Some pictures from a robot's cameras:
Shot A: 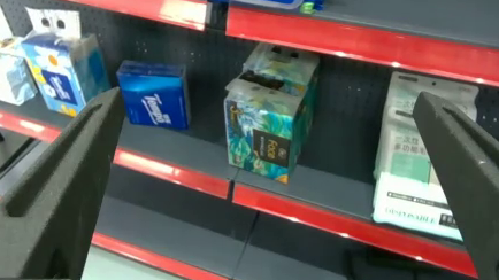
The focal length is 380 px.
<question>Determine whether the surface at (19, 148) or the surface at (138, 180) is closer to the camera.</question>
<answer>the surface at (138, 180)</answer>
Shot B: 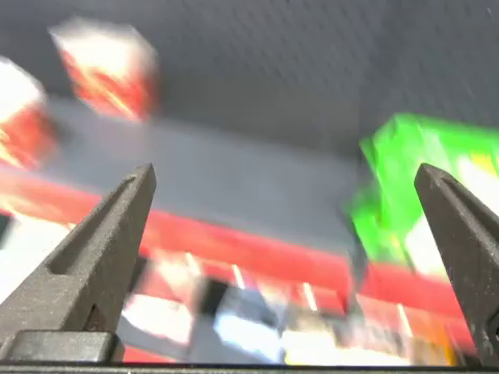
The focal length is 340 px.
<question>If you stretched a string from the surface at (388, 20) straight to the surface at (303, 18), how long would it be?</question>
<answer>10.3 cm</answer>
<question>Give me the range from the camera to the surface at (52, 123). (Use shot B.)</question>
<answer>35.8 cm</answer>
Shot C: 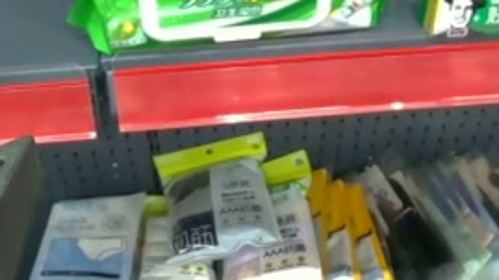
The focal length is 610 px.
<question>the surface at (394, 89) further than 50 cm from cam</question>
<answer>no</answer>
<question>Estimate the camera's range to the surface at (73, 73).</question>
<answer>37.7 cm</answer>
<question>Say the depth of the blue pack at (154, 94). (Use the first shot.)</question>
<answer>78.9 cm</answer>
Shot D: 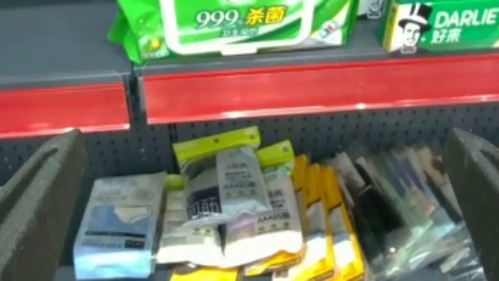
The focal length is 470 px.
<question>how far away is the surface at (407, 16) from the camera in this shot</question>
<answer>37.1 cm</answer>
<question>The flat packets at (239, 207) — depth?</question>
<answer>67.9 cm</answer>
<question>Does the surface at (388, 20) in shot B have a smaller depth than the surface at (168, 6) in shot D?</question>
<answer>no</answer>
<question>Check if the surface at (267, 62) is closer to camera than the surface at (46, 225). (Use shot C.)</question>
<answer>yes</answer>
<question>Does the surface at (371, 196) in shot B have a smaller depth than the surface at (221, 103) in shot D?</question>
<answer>yes</answer>
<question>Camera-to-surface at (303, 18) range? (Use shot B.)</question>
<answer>43.4 cm</answer>
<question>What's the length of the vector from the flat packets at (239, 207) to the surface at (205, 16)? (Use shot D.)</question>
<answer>38.1 cm</answer>
